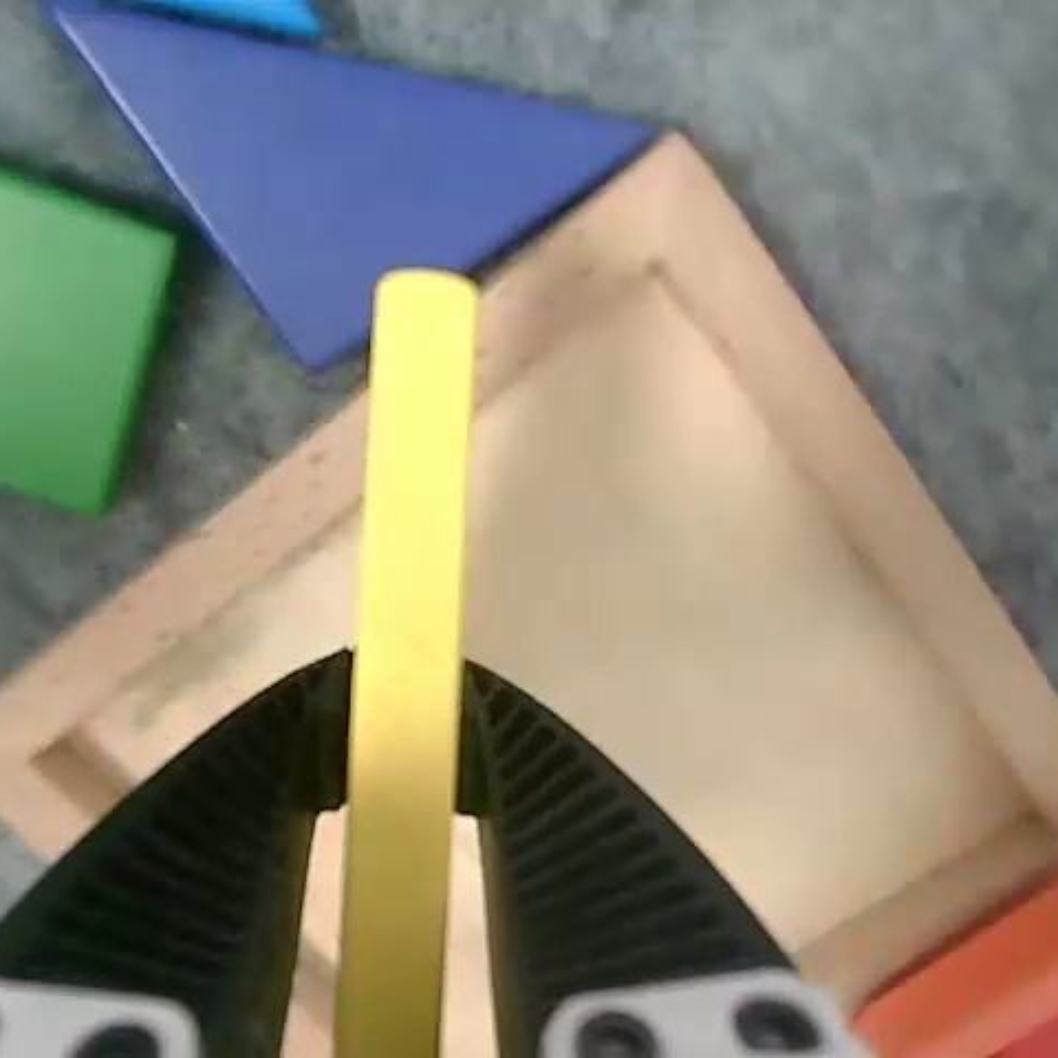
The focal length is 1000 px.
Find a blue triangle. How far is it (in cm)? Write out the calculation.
Location: (331, 170)
Endpoints: (293, 351), (356, 60)
Apparent span = √((356 − 293)² + (351 − 60)²) = 298 px
Real span ≈ 3.3 cm
Depth = focal length × real span ÷ apparent span = 1000 × 3.3 ÷ 298 = 11.1 cm
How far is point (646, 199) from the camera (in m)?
0.115
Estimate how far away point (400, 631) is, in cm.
9.8
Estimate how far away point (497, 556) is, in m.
0.142
